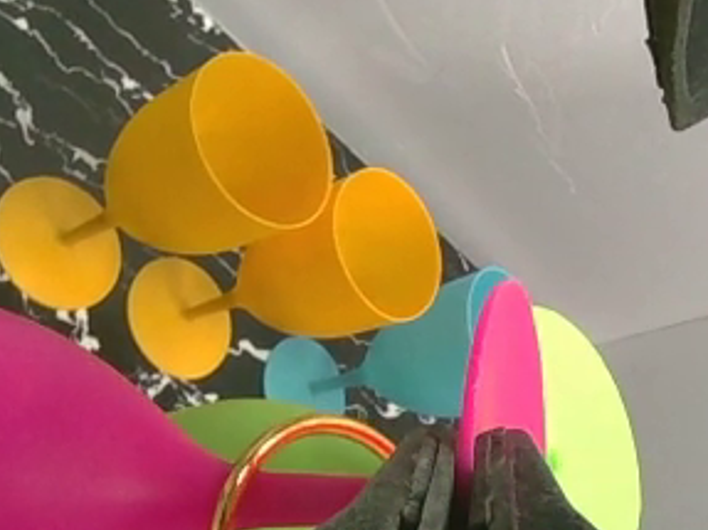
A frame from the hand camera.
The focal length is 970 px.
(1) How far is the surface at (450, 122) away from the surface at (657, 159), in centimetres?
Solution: Around 16.9 centimetres
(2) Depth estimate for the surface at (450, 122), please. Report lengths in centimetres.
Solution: Around 78.4 centimetres
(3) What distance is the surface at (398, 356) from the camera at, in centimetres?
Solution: Around 56.9 centimetres
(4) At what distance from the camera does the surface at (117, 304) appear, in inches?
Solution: Around 22.5 inches
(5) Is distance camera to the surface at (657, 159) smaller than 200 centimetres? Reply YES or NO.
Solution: YES
